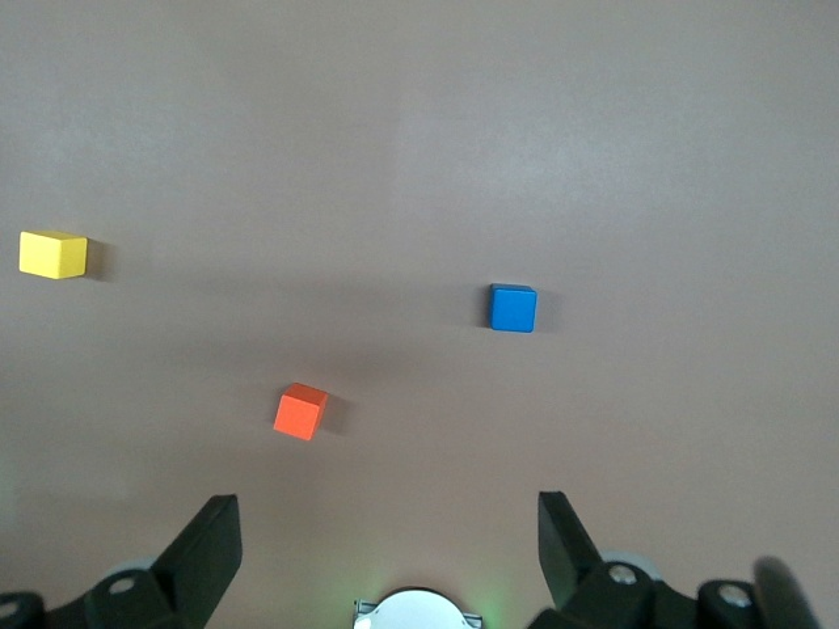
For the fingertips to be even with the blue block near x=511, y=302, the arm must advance 43.3 cm.
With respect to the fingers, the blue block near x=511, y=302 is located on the right.
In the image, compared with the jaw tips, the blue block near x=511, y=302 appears higher.
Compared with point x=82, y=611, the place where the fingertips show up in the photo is higher.
